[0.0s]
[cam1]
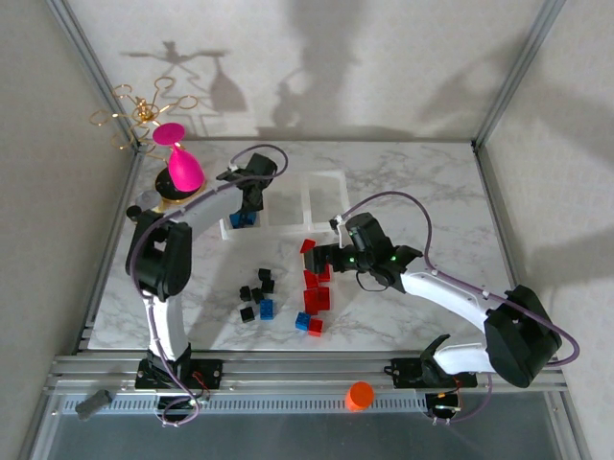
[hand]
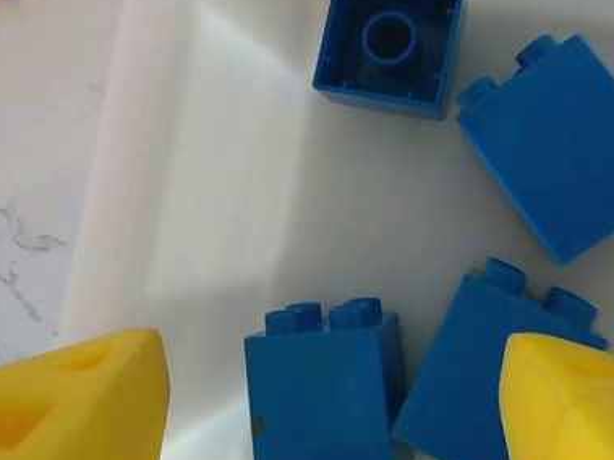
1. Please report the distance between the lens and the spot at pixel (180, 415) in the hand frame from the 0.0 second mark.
141 millimetres.
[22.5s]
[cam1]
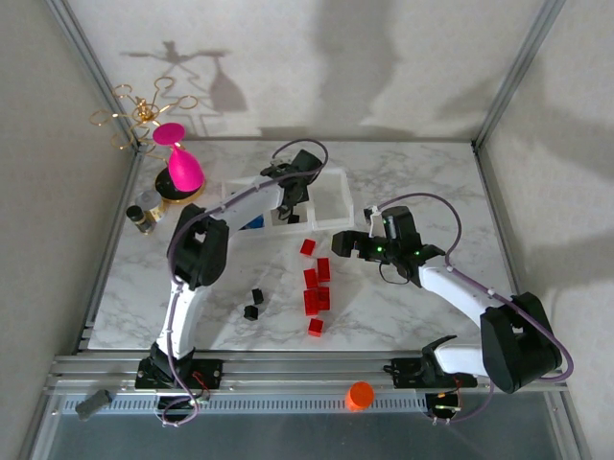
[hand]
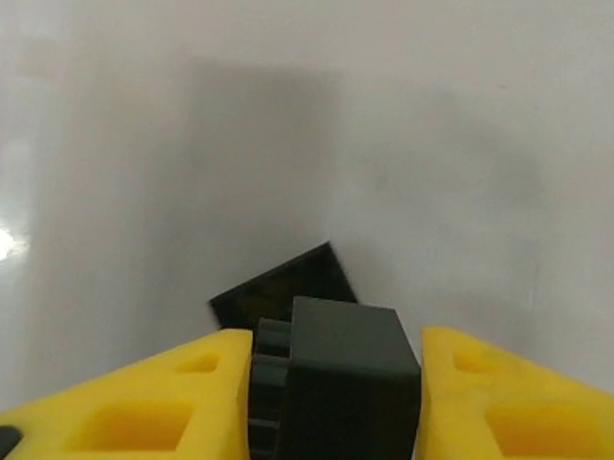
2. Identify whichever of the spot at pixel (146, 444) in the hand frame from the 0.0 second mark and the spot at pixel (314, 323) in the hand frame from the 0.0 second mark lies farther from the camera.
The spot at pixel (314, 323) in the hand frame from the 0.0 second mark.
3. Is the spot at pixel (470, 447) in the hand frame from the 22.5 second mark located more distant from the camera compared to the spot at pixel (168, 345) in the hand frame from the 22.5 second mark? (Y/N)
N.
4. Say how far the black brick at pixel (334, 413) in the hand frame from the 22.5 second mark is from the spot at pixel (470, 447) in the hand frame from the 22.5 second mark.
21 millimetres.
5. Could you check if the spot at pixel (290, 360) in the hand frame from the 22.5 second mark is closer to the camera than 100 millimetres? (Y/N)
Y.
